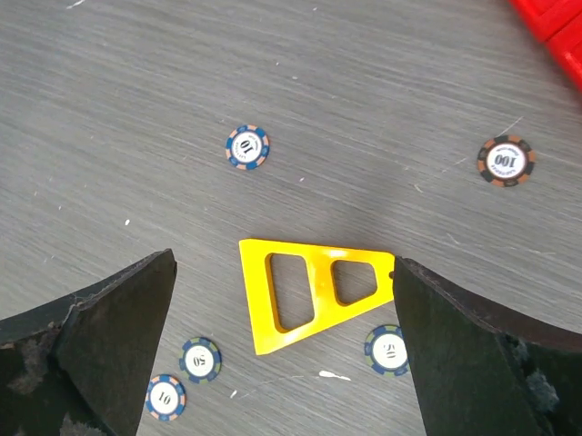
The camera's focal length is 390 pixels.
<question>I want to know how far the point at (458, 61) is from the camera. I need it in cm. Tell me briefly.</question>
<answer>The point at (458, 61) is at a depth of 31.7 centimetres.</answer>
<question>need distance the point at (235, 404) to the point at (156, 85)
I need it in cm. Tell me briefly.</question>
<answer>Taking depth into account, the point at (235, 404) and the point at (156, 85) are 30.4 centimetres apart.</answer>
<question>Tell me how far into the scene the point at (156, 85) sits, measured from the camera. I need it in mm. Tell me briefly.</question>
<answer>In camera coordinates, the point at (156, 85) has a depth of 380 millimetres.</answer>
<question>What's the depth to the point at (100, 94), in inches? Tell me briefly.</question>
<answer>The estimated depth of the point at (100, 94) from the camera is 15.5 inches.</answer>
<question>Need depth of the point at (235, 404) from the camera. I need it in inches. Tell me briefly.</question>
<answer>The z-distance from the camera to the point at (235, 404) is 13.3 inches.</answer>
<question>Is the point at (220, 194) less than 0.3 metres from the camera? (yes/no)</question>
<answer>no</answer>
